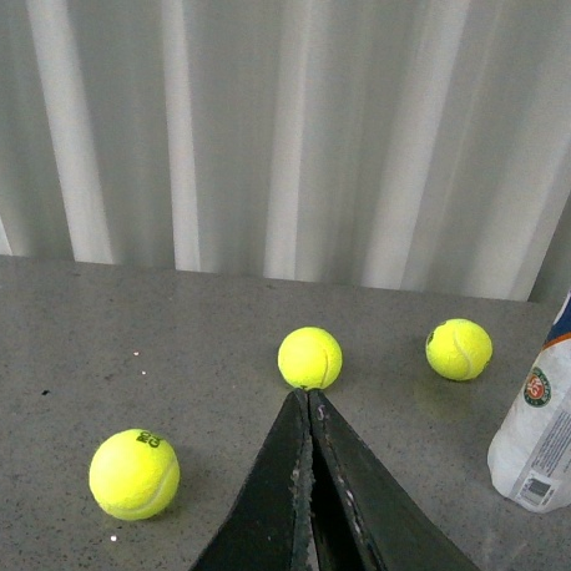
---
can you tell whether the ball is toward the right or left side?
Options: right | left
left
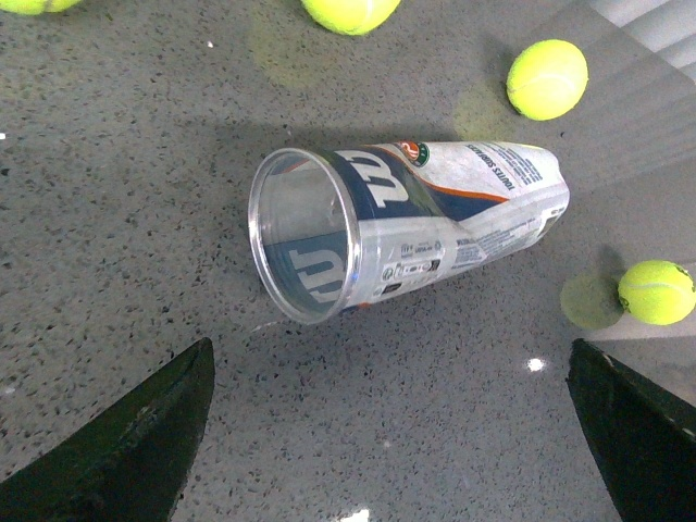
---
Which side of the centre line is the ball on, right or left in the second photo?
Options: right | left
right
